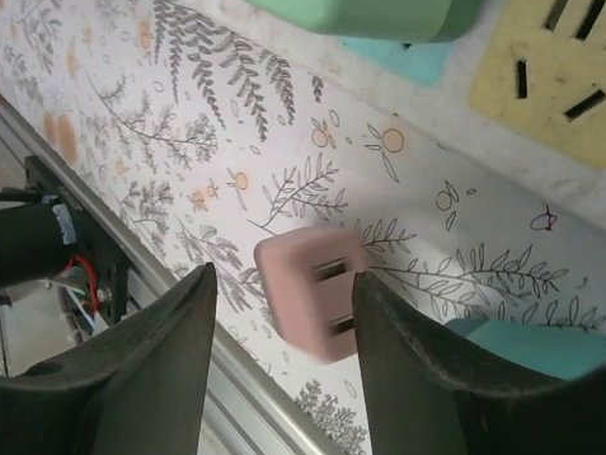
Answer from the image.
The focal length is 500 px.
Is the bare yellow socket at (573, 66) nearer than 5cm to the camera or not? No.
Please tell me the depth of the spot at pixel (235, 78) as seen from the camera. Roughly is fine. 22cm.
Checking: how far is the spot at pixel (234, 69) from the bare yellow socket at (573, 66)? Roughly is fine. 15cm.
